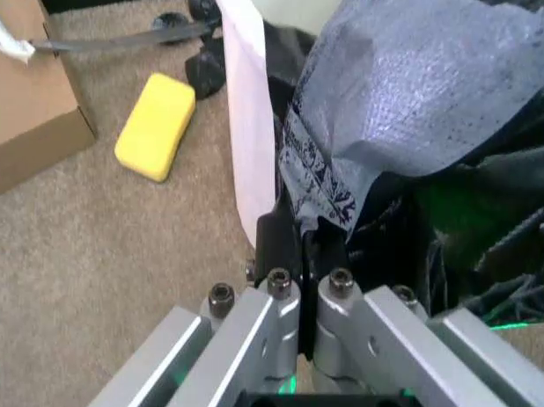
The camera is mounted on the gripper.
Estimate how far from the lens the surface at (26, 356) is. Report lengths in centimetres. Answer: 29.4
How far is the surface at (36, 144) from the surface at (127, 166)? Report lengths in centimetres. Answer: 9.9
At what distance from the camera does the surface at (56, 141) appear? Report lengths in centimetres. Answer: 34.8
What's the camera depth reading for the surface at (140, 111)? Report lengths in centimetres. Answer: 38.3
How much distance separates the camera from the surface at (143, 98)? Report lengths in centimetres. Answer: 39.0
